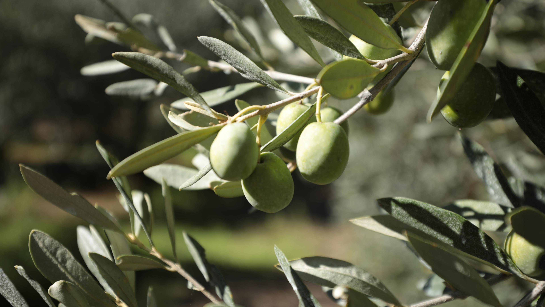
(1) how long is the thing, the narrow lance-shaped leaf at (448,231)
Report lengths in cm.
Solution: Roughly 5.9 cm.
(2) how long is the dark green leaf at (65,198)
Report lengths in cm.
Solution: I'd say 4.7 cm.
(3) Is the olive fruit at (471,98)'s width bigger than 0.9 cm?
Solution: yep
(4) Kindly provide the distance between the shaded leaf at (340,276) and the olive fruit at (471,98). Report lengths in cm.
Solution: Approximately 8.4 cm.
